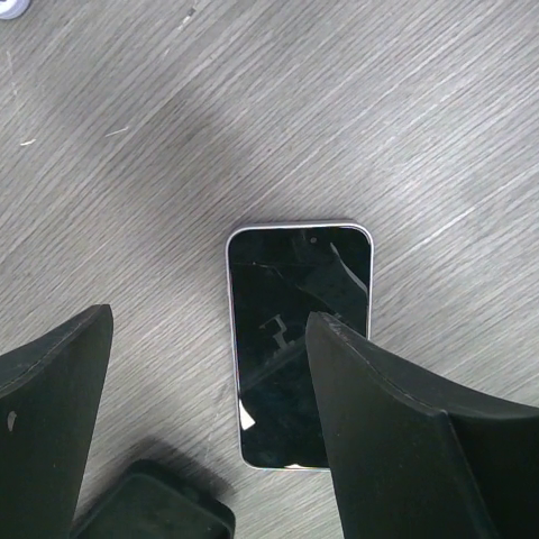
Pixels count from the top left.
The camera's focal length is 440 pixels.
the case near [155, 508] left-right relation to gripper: Left
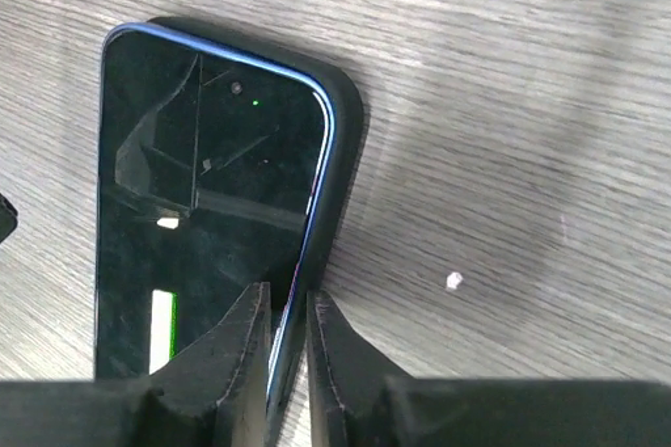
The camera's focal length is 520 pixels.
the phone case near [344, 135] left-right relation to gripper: Right
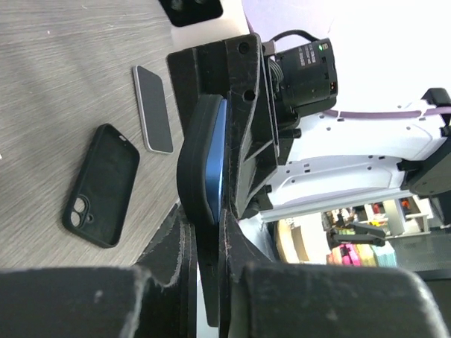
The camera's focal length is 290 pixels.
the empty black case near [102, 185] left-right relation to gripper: Left
